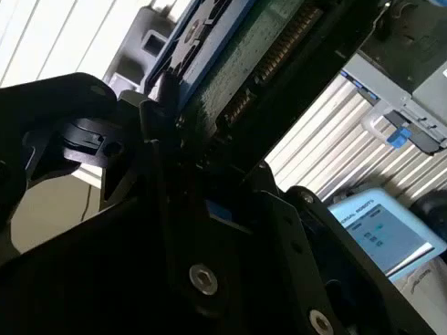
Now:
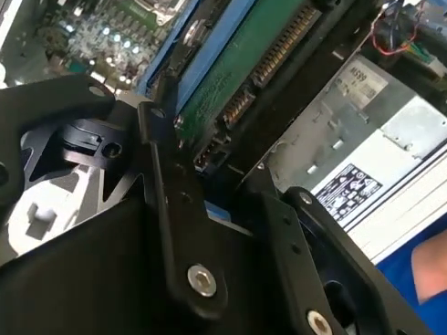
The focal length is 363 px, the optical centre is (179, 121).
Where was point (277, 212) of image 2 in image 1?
on the gripper
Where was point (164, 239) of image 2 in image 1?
on the gripper
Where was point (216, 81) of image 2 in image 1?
moved
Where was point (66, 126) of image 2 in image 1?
on the gripper
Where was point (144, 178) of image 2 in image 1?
on the gripper
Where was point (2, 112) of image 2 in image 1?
on the gripper
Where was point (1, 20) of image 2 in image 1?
out of view
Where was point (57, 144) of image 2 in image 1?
on the gripper
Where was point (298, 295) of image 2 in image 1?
on the gripper
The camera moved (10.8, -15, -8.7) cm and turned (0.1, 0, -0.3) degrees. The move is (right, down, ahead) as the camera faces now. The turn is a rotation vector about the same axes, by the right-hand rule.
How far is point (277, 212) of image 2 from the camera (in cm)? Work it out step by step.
Match in image 1: it moves with the camera, so can't triangulate
Depth by eye ≈ 10.0 cm
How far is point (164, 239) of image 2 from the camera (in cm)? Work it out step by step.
Match in image 1: it moves with the camera, so can't triangulate
Depth by eye ≈ 7.2 cm
